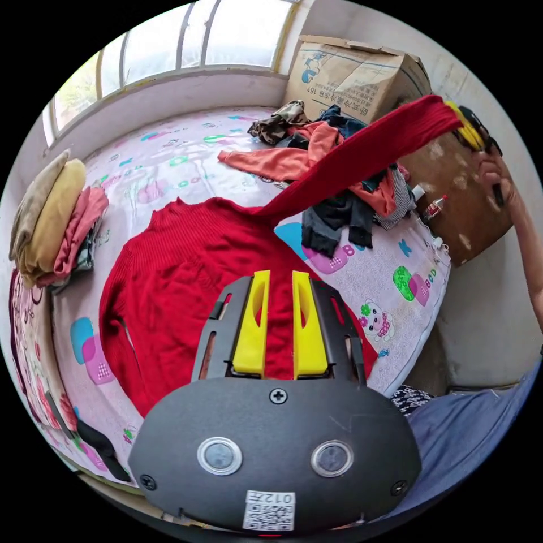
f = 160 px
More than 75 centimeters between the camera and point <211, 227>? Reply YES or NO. NO
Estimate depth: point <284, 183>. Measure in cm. Estimated at 56.9 centimeters.
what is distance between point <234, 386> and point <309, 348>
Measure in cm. They're about 3.9 centimeters apart.
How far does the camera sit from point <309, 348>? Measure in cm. I'd estimate 7.1 centimeters.
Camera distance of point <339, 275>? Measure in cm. Somewhere near 45.4 centimeters.
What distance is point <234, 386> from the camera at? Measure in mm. Somewhere near 50 millimeters.
